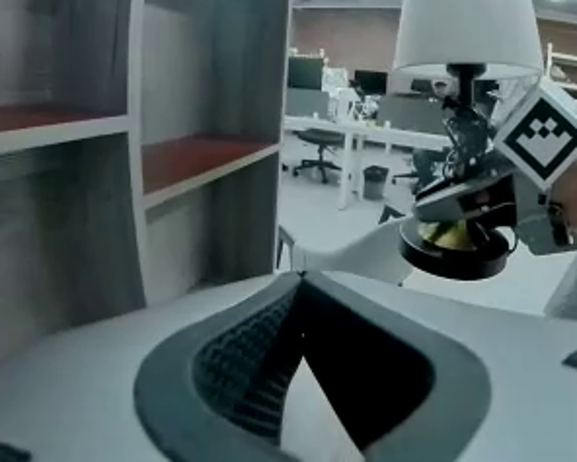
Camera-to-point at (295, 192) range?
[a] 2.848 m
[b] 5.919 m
[a]

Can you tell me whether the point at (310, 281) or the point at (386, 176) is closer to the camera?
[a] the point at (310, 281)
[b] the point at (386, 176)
[a]

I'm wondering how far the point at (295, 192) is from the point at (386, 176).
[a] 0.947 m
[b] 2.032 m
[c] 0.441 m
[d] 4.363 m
[a]

